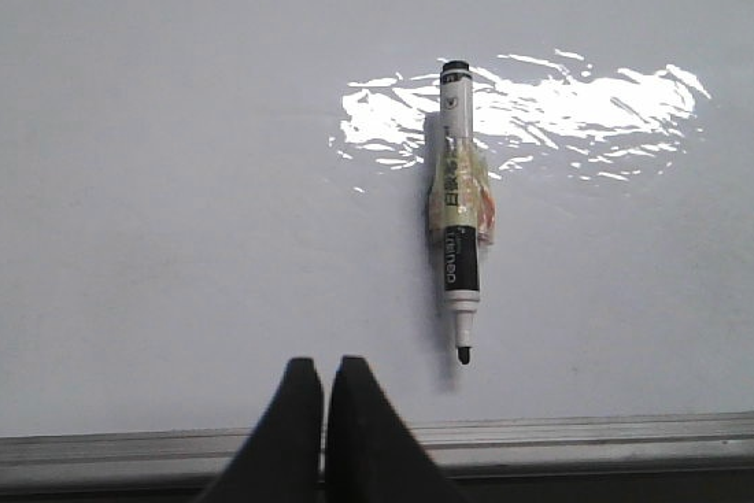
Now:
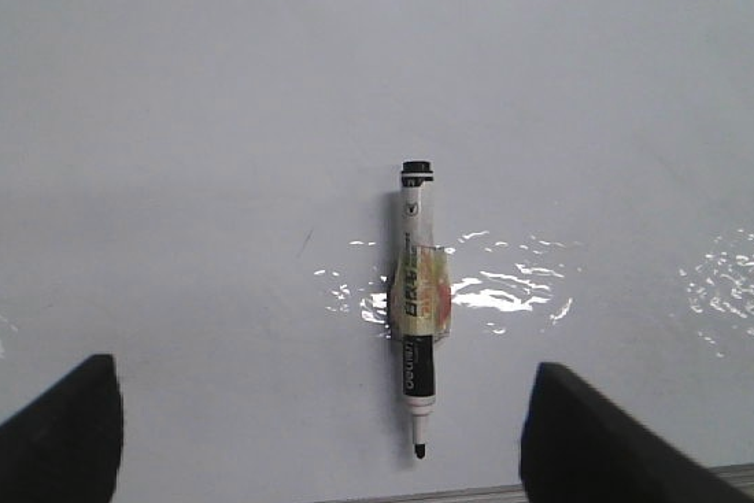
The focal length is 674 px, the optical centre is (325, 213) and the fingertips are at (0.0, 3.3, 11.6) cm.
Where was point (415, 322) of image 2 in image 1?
[456, 212]
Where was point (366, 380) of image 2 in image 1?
[403, 293]
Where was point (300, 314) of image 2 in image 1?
[333, 224]
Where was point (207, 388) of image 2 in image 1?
[231, 294]
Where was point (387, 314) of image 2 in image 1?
[425, 224]
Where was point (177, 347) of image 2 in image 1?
[202, 250]
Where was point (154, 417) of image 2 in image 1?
[172, 321]
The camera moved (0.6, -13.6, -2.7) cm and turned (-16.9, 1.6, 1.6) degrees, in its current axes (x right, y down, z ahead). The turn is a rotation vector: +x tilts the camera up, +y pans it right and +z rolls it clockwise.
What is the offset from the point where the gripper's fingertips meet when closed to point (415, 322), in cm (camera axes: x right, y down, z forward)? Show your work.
Same point in image 1: (456, 212)
Lens distortion: small
With the camera's turn undone = (456, 212) rotated by (16.9, -1.6, -1.6) degrees = (439, 4)
Parallax in y = 4 - 322 = -318 px
Pixels from centre = 4 - 213 = -209 px
Depth = (focal length * move down - pixels from centre * move ahead) / parallax = (674 * (-13.6) - (-209) * (-2.7)) / (-318) = (-9166.4 - 564.3) / (-318) = -9730.7 / (-318) = 30.6 cm
Right of the camera = (x - centre x) * depth / focal length = (415 - 325) * 30.6 / 674 = 4.1 cm
Down from the camera = (y - centre y) * depth / focal length = (322 - 213) * 30.6 / 674 = 4.9 cm
Offset = (right, down, depth) - fingertips = (4.1, 4.9, 30.6) - (0.0, 3.3, 11.6) = (4.1, 1.6, 19.0) cm
If I closed now, would that point be between the fingertips? no
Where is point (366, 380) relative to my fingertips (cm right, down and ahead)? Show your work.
Same point in image 1: (403, 293)
Lens distortion: small
With the camera's turn undone = (403, 293) rotated by (16.9, -1.6, -1.6) degrees = (384, 91)
Parallax in y = 91 - 380 = -289 px
Pixels from centre = 91 - 213 = -122 px
Depth = (focal length * move down - pixels from centre * move ahead) / parallax = (674 * (-13.6) - (-122) * (-2.7)) / (-289) = (-9166.4 - 329.4) / (-289) = -9495.8 / (-289) = 32.9 cm
Right of the camera = (x - centre x) * depth / focal length = (366 - 325) * 32.9 / 674 = 2.0 cm
Down from the camera = (y - centre y) * depth / focal length = (380 - 213) * 32.9 / 674 = 8.2 cm
Offset = (right, down, depth) - fingertips = (2.0, 8.2, 32.9) - (0.0, 3.3, 11.6) = (2.0, 4.9, 21.3) cm
If I closed now, would that point be between the fingertips? no
